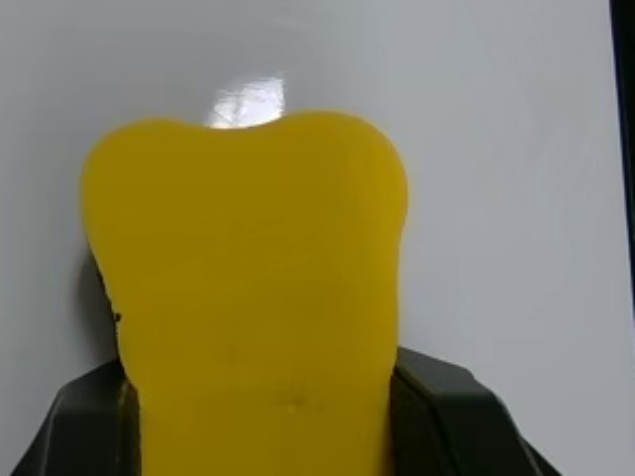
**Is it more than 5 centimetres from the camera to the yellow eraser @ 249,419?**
Yes

